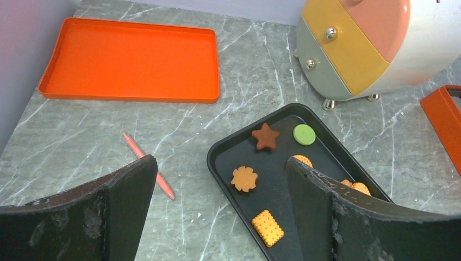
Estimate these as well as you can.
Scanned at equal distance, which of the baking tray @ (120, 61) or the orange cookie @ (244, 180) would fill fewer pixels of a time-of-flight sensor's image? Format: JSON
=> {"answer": "the orange cookie"}
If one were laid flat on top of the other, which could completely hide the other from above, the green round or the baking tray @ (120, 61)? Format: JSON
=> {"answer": "the baking tray"}
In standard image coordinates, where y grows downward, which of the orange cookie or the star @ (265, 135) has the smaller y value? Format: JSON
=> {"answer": "the star"}
